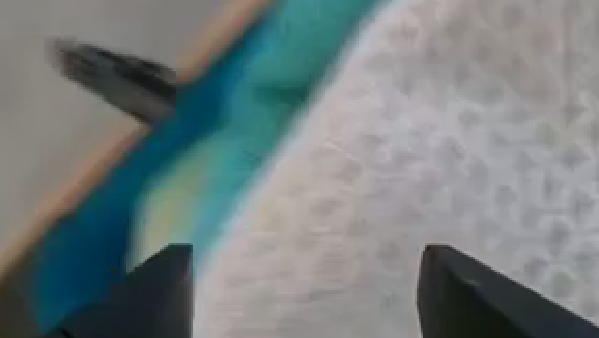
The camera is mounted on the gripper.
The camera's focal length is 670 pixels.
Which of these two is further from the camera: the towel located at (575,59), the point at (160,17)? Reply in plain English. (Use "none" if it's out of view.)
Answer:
The point at (160,17) lies farther out.
